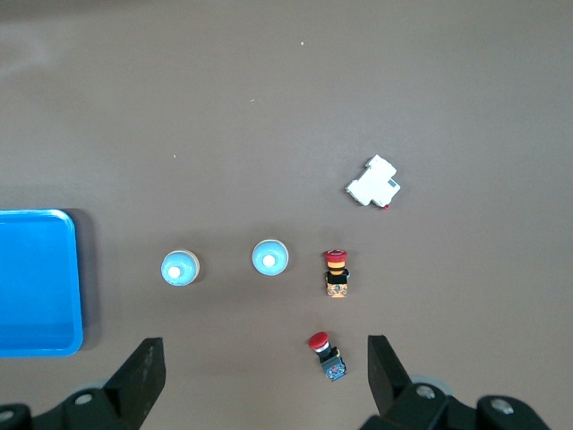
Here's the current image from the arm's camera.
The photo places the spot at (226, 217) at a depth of 0.615 meters.
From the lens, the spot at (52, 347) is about 0.618 meters away.
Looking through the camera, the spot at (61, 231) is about 0.622 meters away.
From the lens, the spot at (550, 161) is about 0.587 meters away.
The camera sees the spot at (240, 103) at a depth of 0.599 meters.
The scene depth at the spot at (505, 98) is 0.582 meters.
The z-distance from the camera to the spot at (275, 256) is 0.578 meters.
